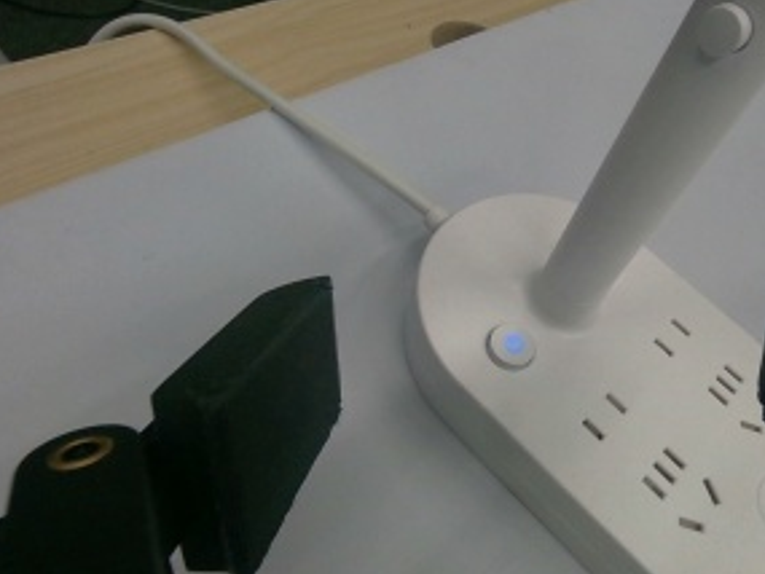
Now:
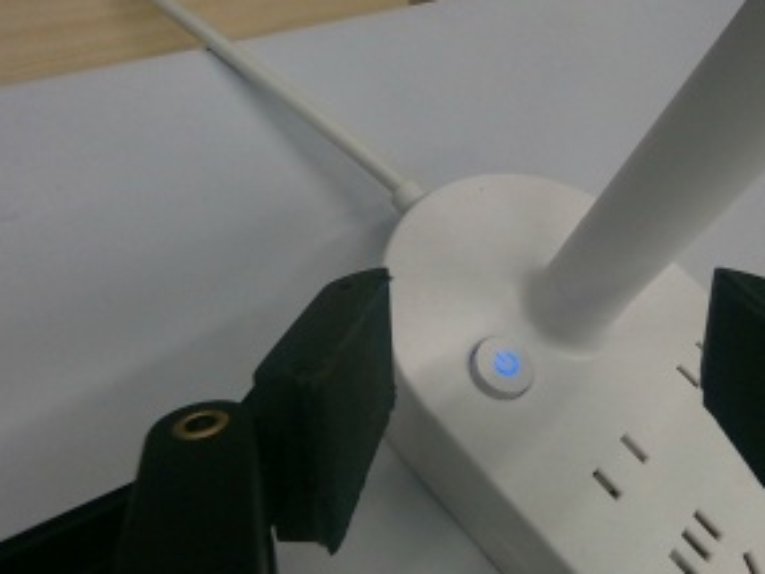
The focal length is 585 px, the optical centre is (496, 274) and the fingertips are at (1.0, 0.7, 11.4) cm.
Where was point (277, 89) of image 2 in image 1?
[329, 140]
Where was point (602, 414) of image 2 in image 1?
[591, 378]
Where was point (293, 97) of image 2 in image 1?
[341, 145]
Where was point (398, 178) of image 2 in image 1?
[427, 204]
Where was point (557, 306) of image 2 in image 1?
[551, 296]
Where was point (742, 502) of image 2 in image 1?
[703, 442]
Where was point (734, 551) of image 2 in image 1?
[695, 477]
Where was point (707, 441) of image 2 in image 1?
[678, 396]
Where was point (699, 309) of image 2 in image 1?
[677, 291]
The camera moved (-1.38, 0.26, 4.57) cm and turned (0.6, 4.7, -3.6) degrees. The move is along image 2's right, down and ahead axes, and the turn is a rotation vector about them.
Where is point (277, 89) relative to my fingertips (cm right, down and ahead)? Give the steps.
Match in image 1: (329, 140)
Lens distortion: small
With the camera's turn undone = (329, 140) rotated by (-0.6, -4.7, 3.6) degrees = (285, 131)
Shift in y = 131 - 89 = 42 px
Pixels from centre = 131 - 274 = -143 px
Depth = (focal length * move down - pixels from centre * move ahead) / shift = (585 * 0.26 - (-143) * 4.57) / 42 = (152.1 - (-653.51)) / 42 = 805.61 / 42 = 19.2 cm
Right of the camera = (x - centre x) * depth / focal length = (277 - 496) * 19.2 / 585 = -7.2 cm
Down from the camera = (y - centre y) * depth / focal length = (89 - 274) * 19.2 / 585 = -6.1 cm
From the fingertips = (right, down, depth) - fingertips = (-7.2, -6.1, 19.2) - (1.0, 0.7, 11.4) = (-8.2, -6.8, 7.8) cm
Would the fingertips close on that exact spot? no
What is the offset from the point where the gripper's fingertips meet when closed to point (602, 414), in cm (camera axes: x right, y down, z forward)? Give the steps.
Match in image 1: (591, 378)
Lens distortion: small
With the camera's turn undone = (591, 378) rotated by (-0.6, -4.7, 3.6) degrees = (536, 388)
Shift in x = 536 - 602 = -66 px
Pixels from centre = 536 - 496 = 40 px
Depth = (focal length * move right - pixels from centre * move ahead) / shift = (585 * (-1.38) - 40 * 4.57) / (-66) = (-807.3 - 182.8) / (-66) = -990.1 / (-66) = 15.0 cm
Right of the camera = (x - centre x) * depth / focal length = (602 - 496) * 15.0 / 585 = 2.7 cm
Down from the camera = (y - centre y) * depth / focal length = (414 - 274) * 15.0 / 585 = 3.6 cm
From the fingertips = (right, down, depth) - fingertips = (2.7, 3.6, 15.0) - (1.0, 0.7, 11.4) = (1.7, 2.9, 3.6) cm
Would the fingertips close on that exact spot? no
